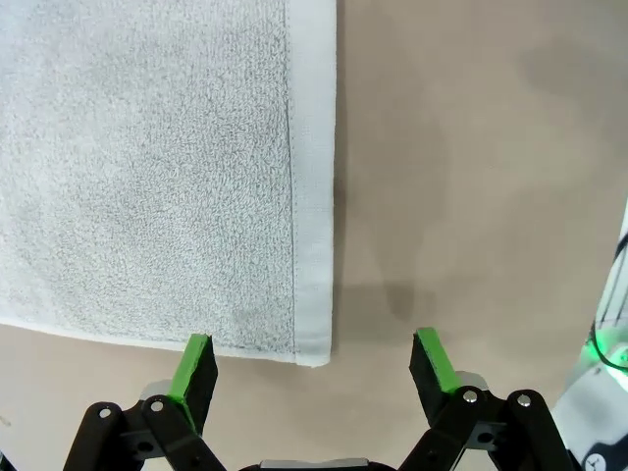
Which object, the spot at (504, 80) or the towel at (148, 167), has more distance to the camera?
towel at (148, 167)
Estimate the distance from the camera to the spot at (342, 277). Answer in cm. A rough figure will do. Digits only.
15
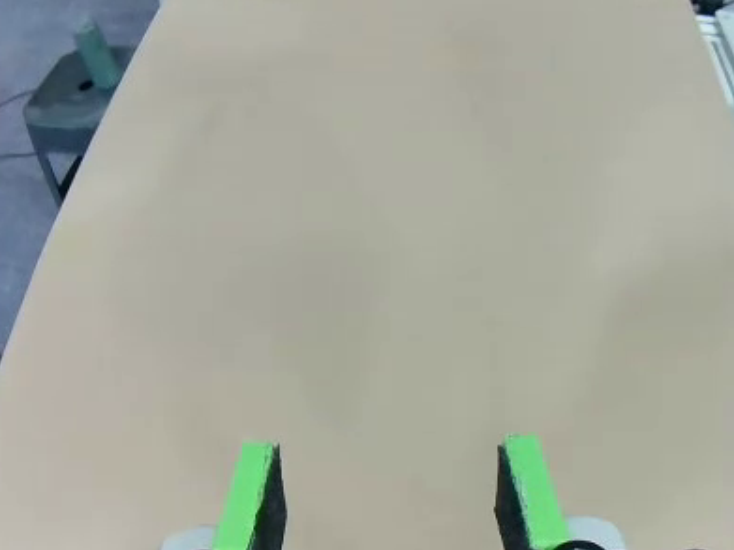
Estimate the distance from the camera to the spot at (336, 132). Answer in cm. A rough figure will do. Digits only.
58
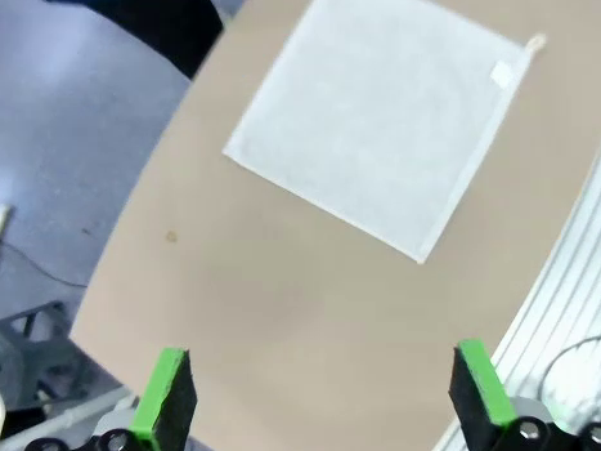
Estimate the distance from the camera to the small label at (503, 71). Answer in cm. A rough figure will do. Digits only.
61
